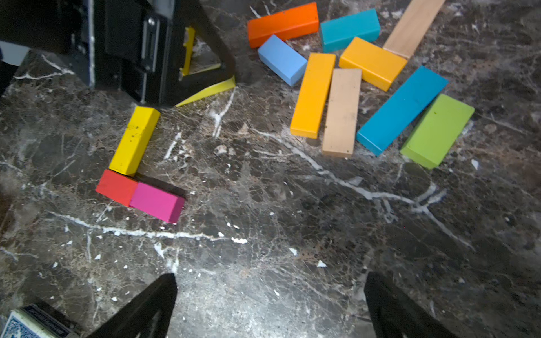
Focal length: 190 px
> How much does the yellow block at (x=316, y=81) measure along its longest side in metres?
0.093 m
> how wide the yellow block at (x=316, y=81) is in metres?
0.030 m
